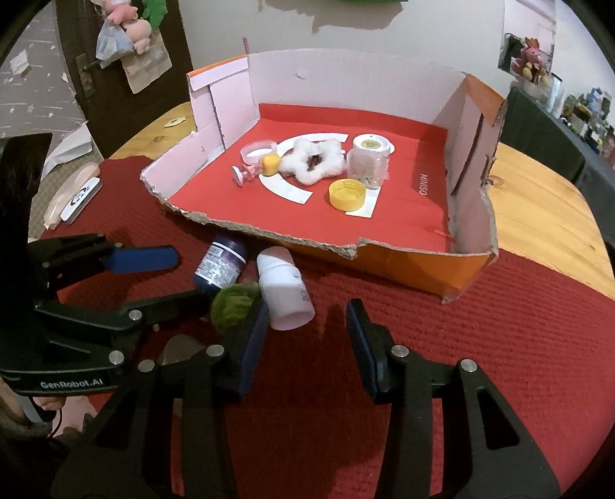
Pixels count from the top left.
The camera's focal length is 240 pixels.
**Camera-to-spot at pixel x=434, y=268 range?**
About 4.2 inches

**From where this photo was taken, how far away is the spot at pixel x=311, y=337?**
About 5.2 inches

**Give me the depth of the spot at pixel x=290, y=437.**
About 3.8 inches

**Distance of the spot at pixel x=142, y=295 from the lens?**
About 6.2 inches

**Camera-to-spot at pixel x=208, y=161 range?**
About 10.1 inches

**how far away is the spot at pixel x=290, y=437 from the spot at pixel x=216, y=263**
About 4.5 inches

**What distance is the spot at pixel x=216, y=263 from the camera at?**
About 5.6 inches

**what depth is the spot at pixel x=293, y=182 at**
About 8.4 inches

